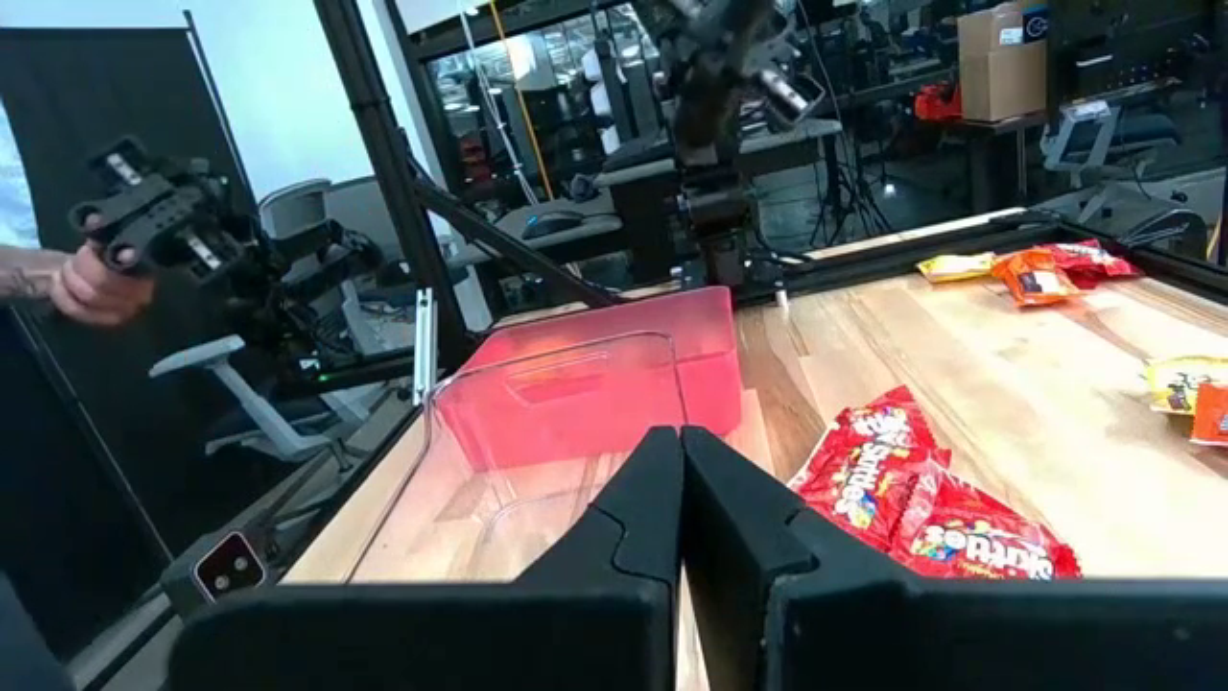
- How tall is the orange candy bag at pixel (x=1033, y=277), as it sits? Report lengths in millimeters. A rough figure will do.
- around 26 millimetres
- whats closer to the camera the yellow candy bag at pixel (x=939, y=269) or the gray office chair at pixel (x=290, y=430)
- the yellow candy bag
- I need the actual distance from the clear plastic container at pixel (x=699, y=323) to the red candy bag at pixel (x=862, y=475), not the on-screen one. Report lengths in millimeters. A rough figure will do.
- around 295 millimetres
